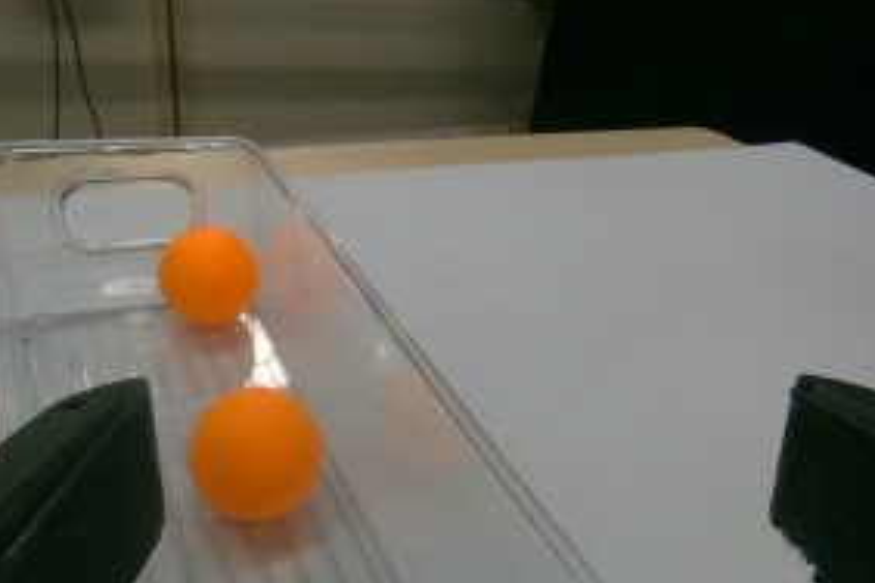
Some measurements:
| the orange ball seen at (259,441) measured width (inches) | 1.5 |
